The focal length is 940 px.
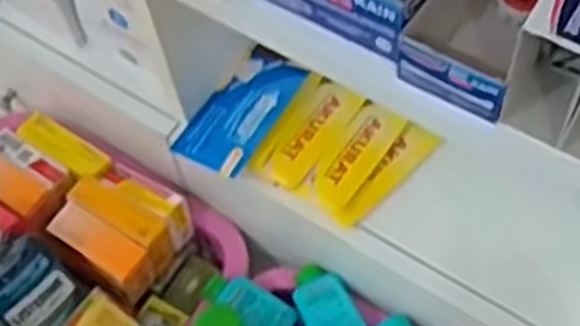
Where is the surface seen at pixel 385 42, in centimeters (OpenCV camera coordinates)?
(5.9, -7.4, 57.3)

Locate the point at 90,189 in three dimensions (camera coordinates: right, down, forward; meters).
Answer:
(-0.183, 0.024, 0.870)

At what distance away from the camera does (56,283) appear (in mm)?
809

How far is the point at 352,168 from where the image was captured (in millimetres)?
769

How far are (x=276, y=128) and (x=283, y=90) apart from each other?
0.034m

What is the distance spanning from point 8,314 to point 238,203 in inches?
8.94

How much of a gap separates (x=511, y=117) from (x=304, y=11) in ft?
0.481

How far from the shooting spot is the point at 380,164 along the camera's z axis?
2.546 ft

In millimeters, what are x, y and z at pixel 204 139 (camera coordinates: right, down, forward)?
(-72, -20, 802)

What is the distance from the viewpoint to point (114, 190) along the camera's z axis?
0.873 meters

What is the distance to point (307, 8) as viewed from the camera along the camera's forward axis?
23.38 inches

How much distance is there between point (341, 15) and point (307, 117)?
0.749 feet

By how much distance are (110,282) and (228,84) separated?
0.201m

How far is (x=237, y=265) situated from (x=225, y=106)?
16.5 cm

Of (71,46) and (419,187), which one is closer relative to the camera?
(419,187)

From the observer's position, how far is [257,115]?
79.4cm

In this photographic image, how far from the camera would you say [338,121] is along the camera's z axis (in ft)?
2.616

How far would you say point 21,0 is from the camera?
87.6cm

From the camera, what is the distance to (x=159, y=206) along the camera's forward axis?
2.819 feet
